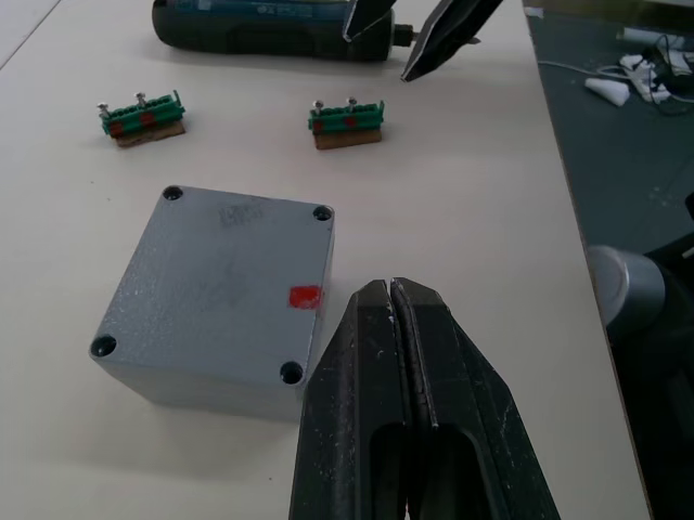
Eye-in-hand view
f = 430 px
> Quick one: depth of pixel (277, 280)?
~15.1 centimetres
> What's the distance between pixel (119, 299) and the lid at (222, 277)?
~3.4 centimetres
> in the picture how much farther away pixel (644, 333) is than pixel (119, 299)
~20.0 centimetres
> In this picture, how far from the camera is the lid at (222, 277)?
~15.1 centimetres
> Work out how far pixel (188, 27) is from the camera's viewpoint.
~30.1 centimetres
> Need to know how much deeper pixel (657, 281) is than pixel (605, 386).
~15.0 centimetres
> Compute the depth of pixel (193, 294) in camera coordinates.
~14.6 centimetres
